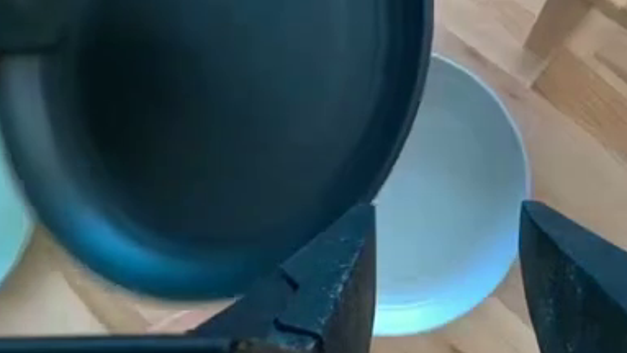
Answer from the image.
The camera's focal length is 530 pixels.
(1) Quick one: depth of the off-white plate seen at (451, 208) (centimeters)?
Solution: I'd estimate 37.0 cm.
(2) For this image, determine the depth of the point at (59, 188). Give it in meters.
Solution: Estimated at 0.256 m.
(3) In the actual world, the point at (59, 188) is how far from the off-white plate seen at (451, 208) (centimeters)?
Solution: Approximately 23.9 cm.
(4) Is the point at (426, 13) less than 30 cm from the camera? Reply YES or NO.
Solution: YES
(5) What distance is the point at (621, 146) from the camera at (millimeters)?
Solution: Maybe 338 mm.
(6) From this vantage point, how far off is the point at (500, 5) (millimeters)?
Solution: Close to 356 mm.
